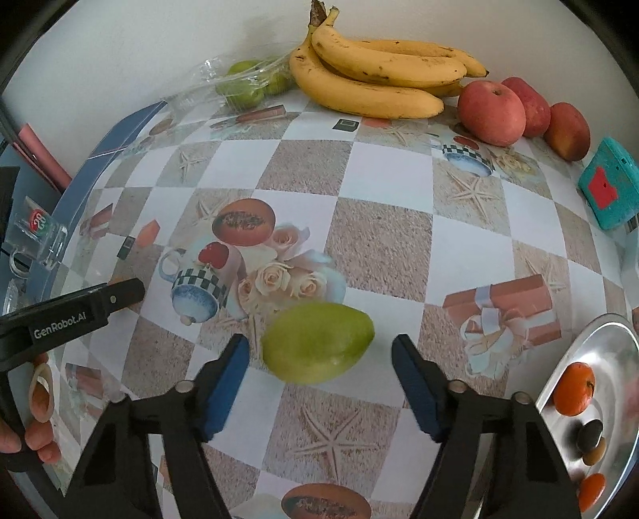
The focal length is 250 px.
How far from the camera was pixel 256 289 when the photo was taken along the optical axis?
15.2 centimetres

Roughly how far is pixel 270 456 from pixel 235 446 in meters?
0.023

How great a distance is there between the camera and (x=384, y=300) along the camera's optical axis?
138mm

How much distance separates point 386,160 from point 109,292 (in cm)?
22.9

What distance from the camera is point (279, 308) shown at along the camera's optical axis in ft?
0.476

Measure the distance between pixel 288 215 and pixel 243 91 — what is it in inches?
7.27

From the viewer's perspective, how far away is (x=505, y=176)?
6.21 inches

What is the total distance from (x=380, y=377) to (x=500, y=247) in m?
0.121

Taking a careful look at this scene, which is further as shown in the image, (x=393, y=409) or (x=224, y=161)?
(x=224, y=161)

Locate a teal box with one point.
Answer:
(609, 188)

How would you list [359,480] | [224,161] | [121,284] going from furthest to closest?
[224,161] > [121,284] > [359,480]

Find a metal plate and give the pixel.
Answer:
(607,343)

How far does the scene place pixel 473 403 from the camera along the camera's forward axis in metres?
0.061

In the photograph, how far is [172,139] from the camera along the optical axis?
0.243 meters

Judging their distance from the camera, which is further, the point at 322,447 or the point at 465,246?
the point at 465,246

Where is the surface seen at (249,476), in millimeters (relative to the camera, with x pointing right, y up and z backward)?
(-42, -123, -107)

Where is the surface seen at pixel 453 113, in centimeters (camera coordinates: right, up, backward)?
(15.1, 17.9, -19.9)

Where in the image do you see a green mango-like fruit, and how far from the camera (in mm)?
[318, 347], 103 mm

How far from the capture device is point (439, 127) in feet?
0.628

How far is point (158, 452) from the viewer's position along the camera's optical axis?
0.114 m
